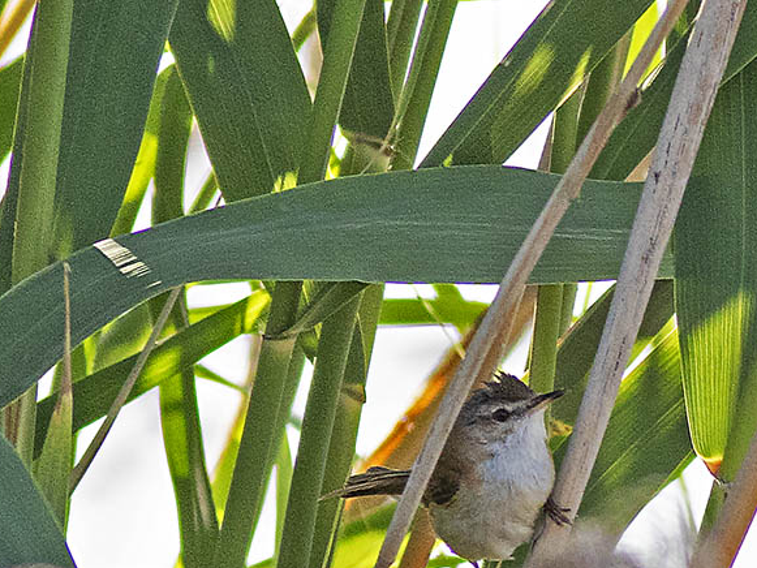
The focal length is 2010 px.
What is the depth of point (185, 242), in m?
0.531
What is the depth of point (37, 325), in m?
0.516
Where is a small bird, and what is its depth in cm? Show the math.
Position in the image: (486, 477)
Edge pixels: (459, 554), (521, 382)
Size in pixels = sqrt((521 - 459)^2 + (554 - 382)^2) = 183 px
Real size ≈ 6.7 cm
Depth = focal length * real size / size in pixels = 2010 * 6.7 / 183 = 73.6 cm
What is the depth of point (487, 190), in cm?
55.3
